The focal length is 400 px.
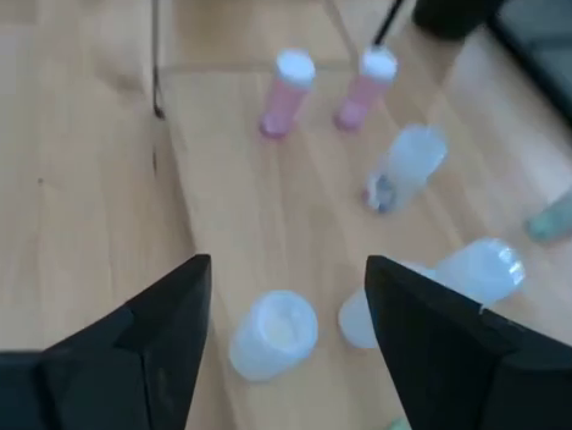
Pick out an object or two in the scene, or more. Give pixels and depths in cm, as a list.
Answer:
- white bottle [272,332]: 17.5 cm

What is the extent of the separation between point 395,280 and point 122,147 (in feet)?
0.957

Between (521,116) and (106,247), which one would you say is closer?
(106,247)

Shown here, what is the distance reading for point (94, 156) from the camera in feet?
1.025

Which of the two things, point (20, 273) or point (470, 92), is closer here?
point (20, 273)

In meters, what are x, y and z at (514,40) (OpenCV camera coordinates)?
(0.300, -0.230, 0.552)

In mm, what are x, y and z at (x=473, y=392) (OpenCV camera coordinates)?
(30, 29, 67)

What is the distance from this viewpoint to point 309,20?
491mm

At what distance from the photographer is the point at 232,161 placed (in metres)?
0.290

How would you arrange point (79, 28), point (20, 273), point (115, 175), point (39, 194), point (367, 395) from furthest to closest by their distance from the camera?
point (79, 28)
point (115, 175)
point (39, 194)
point (20, 273)
point (367, 395)

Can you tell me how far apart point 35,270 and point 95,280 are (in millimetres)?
40

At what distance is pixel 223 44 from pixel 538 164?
1.190 feet

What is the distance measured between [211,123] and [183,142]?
0.029 m

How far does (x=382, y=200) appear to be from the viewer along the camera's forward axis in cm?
29.6

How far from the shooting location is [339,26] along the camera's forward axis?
501 mm

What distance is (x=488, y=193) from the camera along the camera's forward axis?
407 millimetres

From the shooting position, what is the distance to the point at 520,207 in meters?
0.408

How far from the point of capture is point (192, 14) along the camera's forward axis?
1.445 feet
